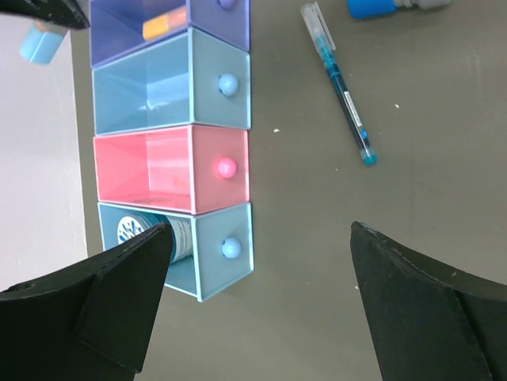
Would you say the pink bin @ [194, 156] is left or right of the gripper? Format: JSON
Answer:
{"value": "left"}
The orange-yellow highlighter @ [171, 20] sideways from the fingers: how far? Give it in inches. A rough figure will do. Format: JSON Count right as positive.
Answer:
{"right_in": -4}
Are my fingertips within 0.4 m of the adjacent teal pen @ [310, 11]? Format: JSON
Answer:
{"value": true}
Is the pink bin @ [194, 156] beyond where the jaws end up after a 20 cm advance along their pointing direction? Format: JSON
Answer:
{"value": false}
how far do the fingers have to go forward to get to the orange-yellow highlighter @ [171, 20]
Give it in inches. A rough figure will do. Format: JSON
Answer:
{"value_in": 11}
